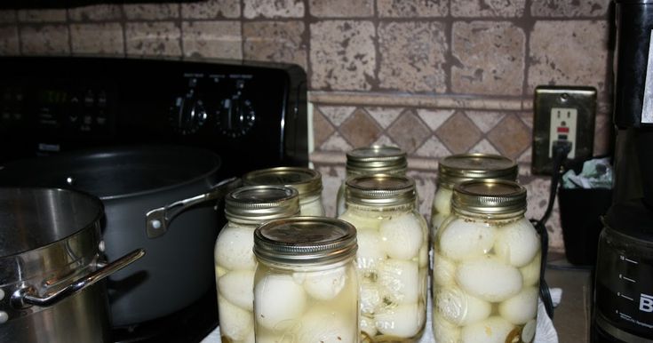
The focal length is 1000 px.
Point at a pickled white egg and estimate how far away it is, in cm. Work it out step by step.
Location: (489, 279)
Opposite edges: (456, 273), (521, 284)
Span in pixels = √((521 − 456)² + (284 − 273)²) = 66 px
Actual span ≈ 6.3 cm
Distance from the camera = focal length × actual span / span in pixels = 1000 × 6.3 / 66 = 95.5 cm
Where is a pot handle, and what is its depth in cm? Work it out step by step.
Location: (75, 285)
Opposite edges: (14, 307), (144, 253)
Span in pixels = √((144 − 14)² + (307 − 253)²) = 141 px
Actual span ≈ 11.7 cm
Distance from the camera = focal length × actual span / span in pixels = 1000 × 11.7 / 141 = 83.0 cm
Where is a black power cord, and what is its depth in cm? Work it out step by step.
Location: (539, 224)
Opposite edges: (546, 313), (559, 140)
Span in pixels = √((559 − 546)² + (313 − 140)²) = 173 px
Actual span ≈ 20.6 cm
Distance from the camera = focal length × actual span / span in pixels = 1000 × 20.6 / 173 = 119.1 cm
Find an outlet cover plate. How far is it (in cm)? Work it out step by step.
Location: (544, 123)
Opposite edges: (542, 174), (577, 86)
Span in pixels = √((577 − 542)² + (174 − 86)²) = 95 px
Actual span ≈ 11.5 cm
Distance from the camera = focal length × actual span / span in pixels = 1000 × 11.5 / 95 = 121.1 cm
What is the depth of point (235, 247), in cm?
96.0
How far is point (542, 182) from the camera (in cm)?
125.0
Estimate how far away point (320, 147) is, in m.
1.332
